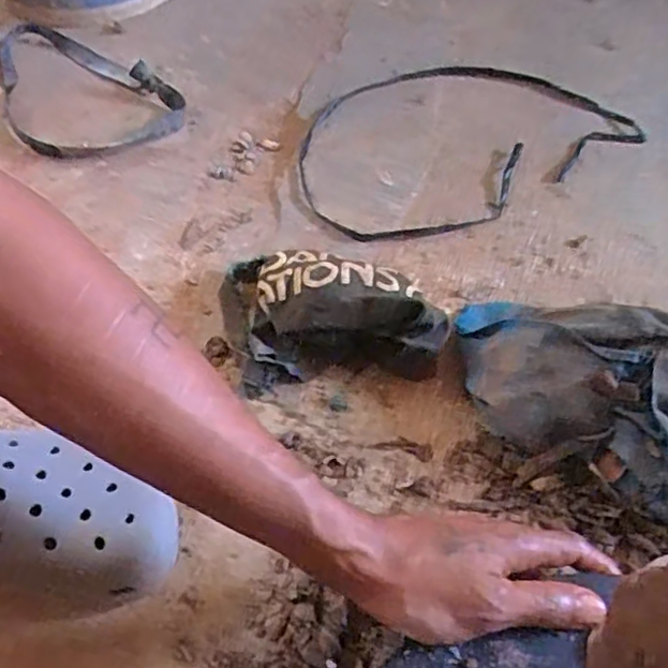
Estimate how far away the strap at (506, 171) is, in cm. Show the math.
Endpoints: (304, 202), (633, 119)
Actual span ≈ 35.8 cm
Span in the image = sqrt((633 - 304)^2 + (202 - 119)^2) = 339 px
Focal length ≈ 680 px
Distance from the camera = focal length * actual span / span in the image = 680 * 35.8 / 339 = 71.8 cm
